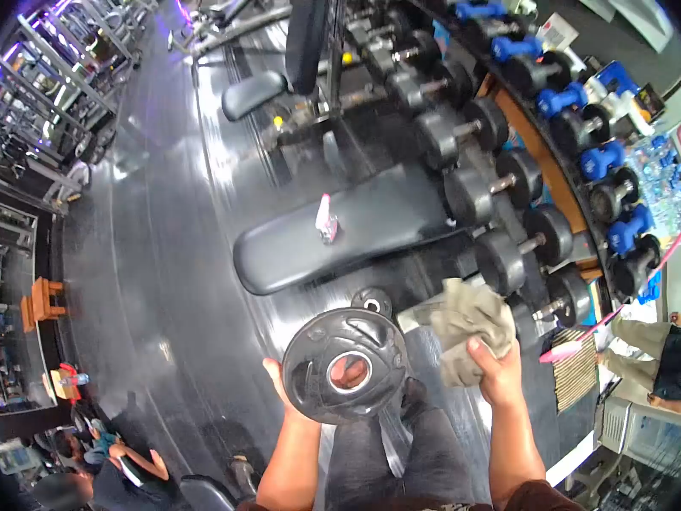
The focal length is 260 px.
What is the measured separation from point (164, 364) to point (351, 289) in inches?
51.69

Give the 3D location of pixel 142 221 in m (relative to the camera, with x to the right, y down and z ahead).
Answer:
(-1.420, -0.249, 1.486)

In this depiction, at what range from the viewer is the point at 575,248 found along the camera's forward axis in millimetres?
691

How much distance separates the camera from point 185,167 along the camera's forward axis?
1.506m

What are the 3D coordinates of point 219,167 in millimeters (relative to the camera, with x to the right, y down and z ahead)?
(-788, -575, 1514)

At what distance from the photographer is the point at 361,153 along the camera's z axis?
4.669ft

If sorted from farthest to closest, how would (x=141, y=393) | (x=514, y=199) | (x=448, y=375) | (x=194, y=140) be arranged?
1. (x=194, y=140)
2. (x=141, y=393)
3. (x=514, y=199)
4. (x=448, y=375)

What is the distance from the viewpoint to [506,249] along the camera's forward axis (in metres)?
0.578

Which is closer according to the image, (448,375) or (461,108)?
(448,375)

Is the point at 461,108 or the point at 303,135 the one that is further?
the point at 303,135

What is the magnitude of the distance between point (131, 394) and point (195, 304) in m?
0.955

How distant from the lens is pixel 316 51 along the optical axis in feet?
2.761

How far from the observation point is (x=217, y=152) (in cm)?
157.1

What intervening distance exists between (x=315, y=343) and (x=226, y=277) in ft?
4.008

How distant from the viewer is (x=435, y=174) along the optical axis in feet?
2.875

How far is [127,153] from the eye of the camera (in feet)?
5.437

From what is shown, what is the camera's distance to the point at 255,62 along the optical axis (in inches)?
70.73

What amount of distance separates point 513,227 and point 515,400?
650 millimetres

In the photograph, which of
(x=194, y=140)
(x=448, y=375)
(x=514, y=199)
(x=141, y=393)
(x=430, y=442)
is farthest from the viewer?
(x=194, y=140)

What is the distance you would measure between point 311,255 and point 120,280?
1.657m

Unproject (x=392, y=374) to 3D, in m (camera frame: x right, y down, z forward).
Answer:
(0.077, 0.176, 0.356)

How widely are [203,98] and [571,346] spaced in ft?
10.958

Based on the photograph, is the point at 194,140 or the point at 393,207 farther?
the point at 194,140
